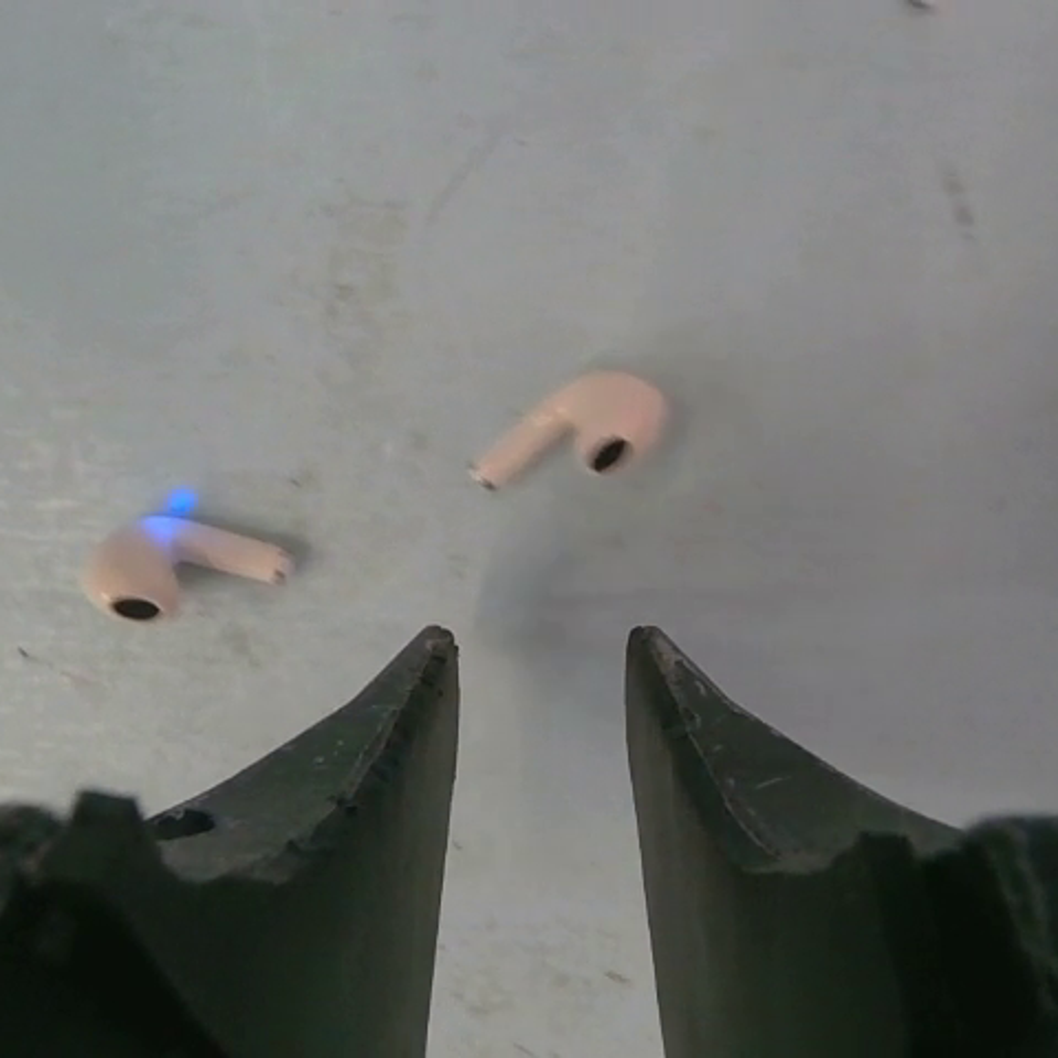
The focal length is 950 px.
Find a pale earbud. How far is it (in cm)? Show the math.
Location: (613, 408)
Opposite edges: (480, 483), (660, 393)
Size in pixels = sqrt((660 - 480)^2 + (483 - 393)^2) = 201 px
True size: about 3.1 cm
Distance = focal length * true size / size in pixels = 950 * 3.1 / 201 = 14.7 cm
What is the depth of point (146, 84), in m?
0.14
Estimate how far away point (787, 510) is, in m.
0.16
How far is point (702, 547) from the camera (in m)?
0.16
